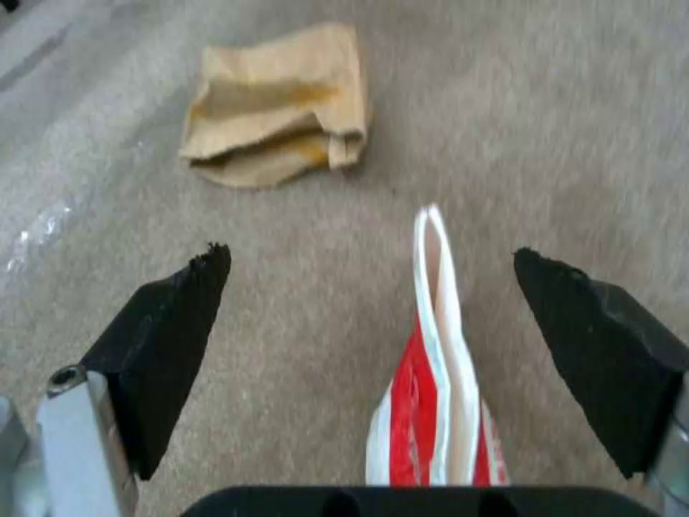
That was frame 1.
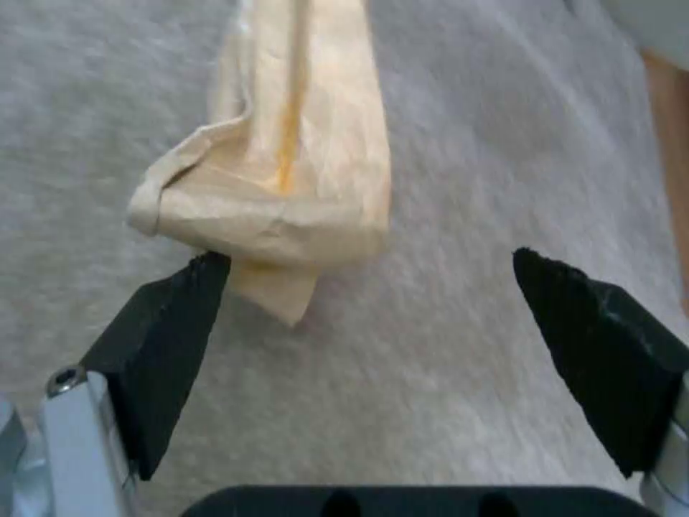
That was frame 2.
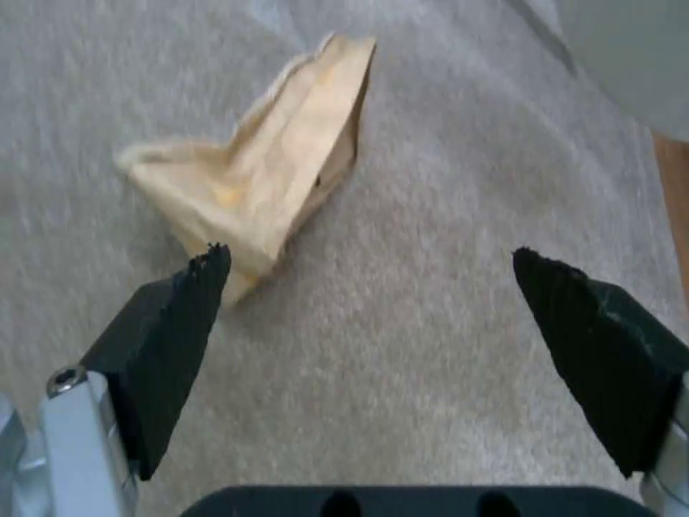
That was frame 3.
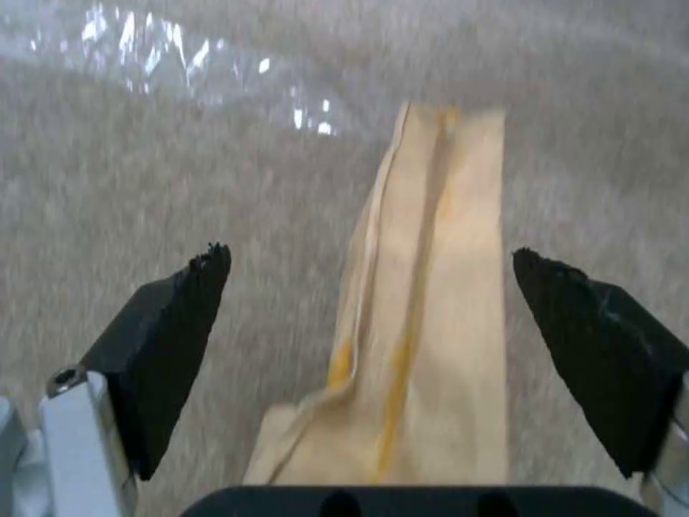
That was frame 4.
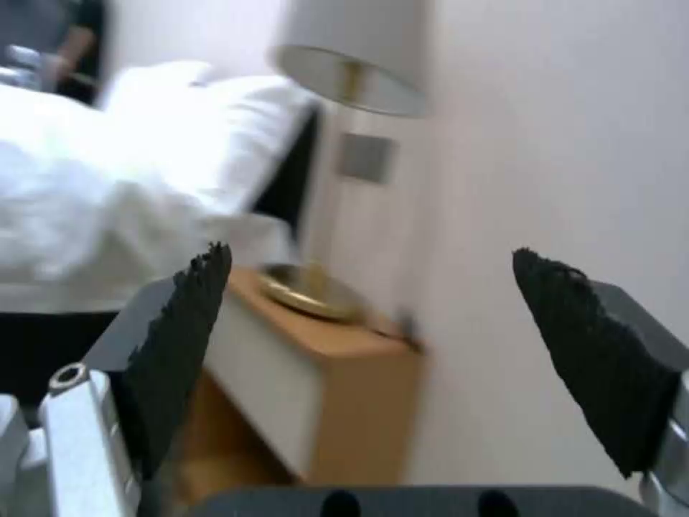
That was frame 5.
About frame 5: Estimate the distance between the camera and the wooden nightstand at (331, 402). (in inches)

23.5 inches.

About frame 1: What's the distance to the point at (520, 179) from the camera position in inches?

9.9 inches.

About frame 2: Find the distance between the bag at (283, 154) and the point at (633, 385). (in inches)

4.5 inches.

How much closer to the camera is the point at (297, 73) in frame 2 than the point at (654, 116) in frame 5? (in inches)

16.4 inches.

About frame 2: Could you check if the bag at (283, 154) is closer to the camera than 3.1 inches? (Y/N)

N.

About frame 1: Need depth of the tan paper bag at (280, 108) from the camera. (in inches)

11.3 inches.

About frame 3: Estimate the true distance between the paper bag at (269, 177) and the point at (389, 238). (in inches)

4.9 inches.

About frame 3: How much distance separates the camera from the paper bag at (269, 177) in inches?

6.9 inches.

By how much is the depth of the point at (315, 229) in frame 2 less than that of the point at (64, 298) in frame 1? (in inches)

8.1 inches.

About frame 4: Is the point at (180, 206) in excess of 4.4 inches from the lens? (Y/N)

Y.

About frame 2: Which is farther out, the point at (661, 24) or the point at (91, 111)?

The point at (661, 24).

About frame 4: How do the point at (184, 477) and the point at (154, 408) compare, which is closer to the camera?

The point at (154, 408).

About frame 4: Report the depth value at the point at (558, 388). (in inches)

7.6 inches.

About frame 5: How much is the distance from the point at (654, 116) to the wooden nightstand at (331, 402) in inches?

24.6 inches.

